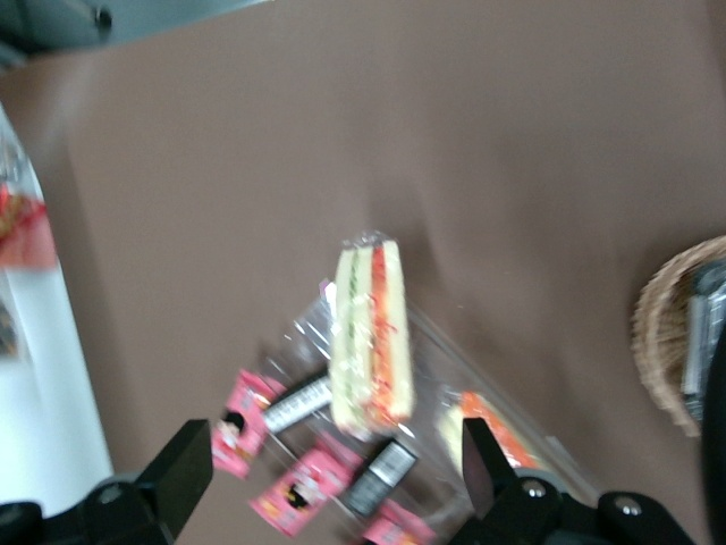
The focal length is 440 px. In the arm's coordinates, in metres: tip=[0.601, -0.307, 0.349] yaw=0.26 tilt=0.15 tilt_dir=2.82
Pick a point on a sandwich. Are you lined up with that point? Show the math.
Sandwich: at (370, 335)
Going straight down, the gripper lands at: (378, 345)
Offset right in the picture: about -0.007 m
Offset up in the picture: about 0.005 m
Picture right, in the arm's axes = (cos(yaw), sin(yaw)) = (cos(0.26), sin(0.26)) = (0.966, 0.257)
Picture up, in the arm's axes = (-sin(yaw), cos(yaw)) = (-0.257, 0.966)
Move = offset right * picture right + offset up * picture up = -0.007 * (0.966, 0.257) + 0.005 * (-0.257, 0.966) = (-0.008, 0.003) m
New position = tip + move = (0.601, -0.307) + (-0.008, 0.003) = (0.593, -0.304) m
Length of the move = sqrt((-0.008)^2 + 0.003^2) = 0.009 m
Lined up (within 0.02 m)? 0.009 < 0.02, so yes
